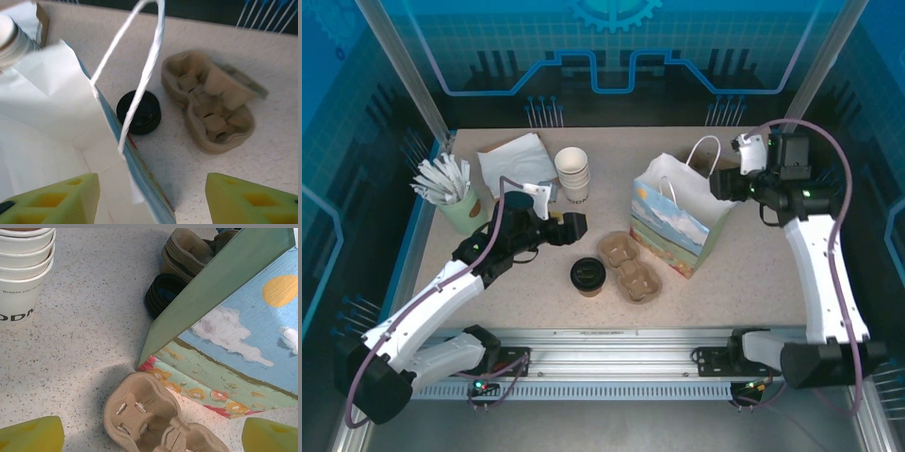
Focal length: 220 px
- Camera distance of the point at (99, 276) (metres)?
- approximately 0.417 meters
- The point at (40, 349) to the pulp cup carrier at pixel (166, 430), how far (metres)?
- approximately 0.205 meters
- Next, the distance between the point at (37, 366) and the point at (113, 362). Use metres.
- approximately 0.109 meters
